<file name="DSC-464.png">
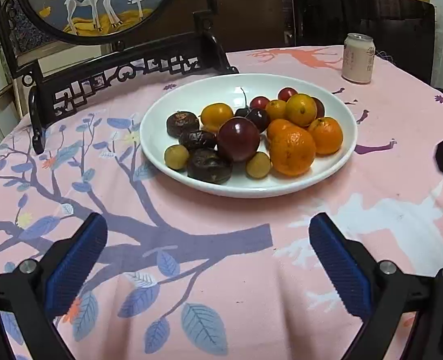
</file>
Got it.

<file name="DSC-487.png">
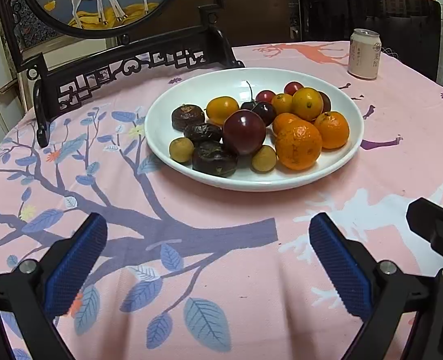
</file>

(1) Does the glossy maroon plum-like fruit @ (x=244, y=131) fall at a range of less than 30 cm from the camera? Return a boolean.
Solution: True
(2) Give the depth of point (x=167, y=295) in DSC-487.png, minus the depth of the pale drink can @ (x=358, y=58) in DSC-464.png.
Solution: -20.7 cm
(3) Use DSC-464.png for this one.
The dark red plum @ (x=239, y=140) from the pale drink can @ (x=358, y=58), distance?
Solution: 34.0 cm
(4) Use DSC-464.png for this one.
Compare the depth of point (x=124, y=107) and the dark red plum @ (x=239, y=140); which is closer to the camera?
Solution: The dark red plum @ (x=239, y=140)
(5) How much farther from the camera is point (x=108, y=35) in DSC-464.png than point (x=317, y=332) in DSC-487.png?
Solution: 20.4 cm
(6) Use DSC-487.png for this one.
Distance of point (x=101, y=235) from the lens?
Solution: 10.6 cm
